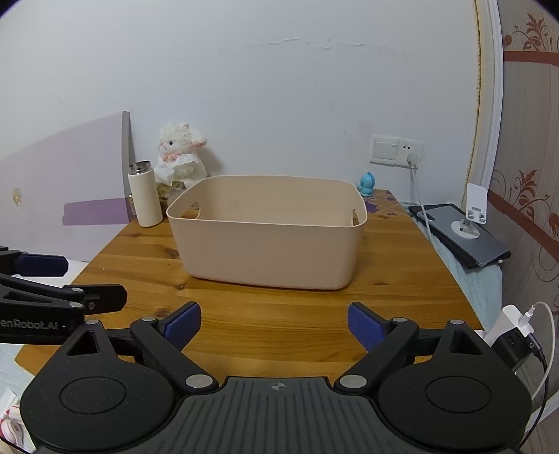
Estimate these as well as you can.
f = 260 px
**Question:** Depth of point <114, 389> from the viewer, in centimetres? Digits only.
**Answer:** 4.7

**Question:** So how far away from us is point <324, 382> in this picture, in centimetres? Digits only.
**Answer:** 5.8

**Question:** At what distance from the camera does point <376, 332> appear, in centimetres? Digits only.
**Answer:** 10.7

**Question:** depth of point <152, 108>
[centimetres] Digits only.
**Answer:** 69.9

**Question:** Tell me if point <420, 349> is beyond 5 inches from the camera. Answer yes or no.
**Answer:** No.

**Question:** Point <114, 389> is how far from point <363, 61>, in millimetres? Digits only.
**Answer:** 850

